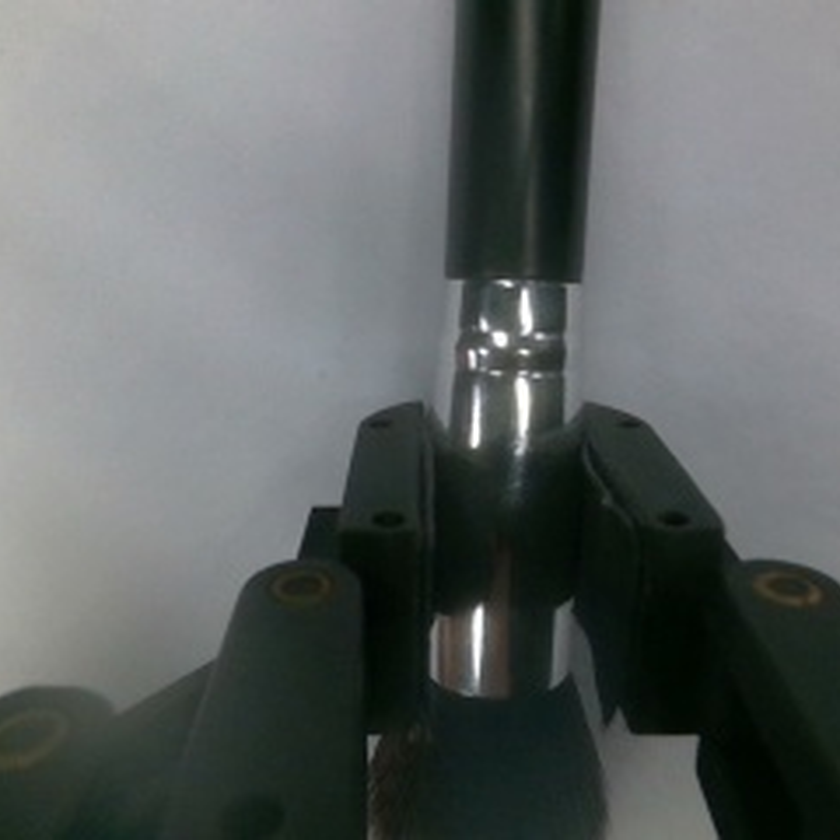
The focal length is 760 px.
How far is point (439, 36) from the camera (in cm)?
9.7
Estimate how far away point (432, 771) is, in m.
0.08
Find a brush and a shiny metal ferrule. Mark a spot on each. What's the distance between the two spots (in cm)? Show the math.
Brush: pixel (484, 771), depth ≈ 7.9 cm
Shiny metal ferrule: pixel (505, 400), depth ≈ 7.5 cm
Difference across the image ≈ 3.8 cm
Depth difference = 7.9 - 7.5 = 0.4 cm
Total distance = √(difference across the image² + depth difference²) = √(3.8² + 0.4²) = 3.8 cm
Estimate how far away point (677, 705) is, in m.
0.07
